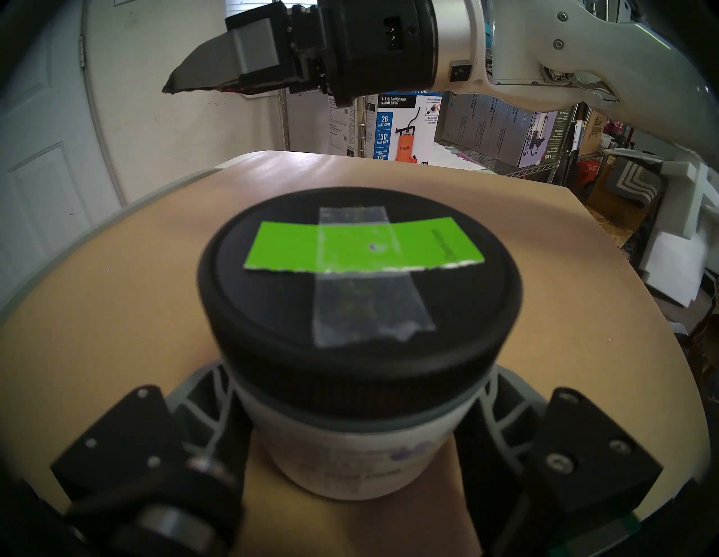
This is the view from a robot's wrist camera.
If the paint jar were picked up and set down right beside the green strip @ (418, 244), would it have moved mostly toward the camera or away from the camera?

away from the camera

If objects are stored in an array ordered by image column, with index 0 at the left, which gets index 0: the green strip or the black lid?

the black lid

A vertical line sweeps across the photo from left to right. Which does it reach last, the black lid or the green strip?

the green strip

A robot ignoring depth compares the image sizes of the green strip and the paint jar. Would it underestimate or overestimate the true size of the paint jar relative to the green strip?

overestimate

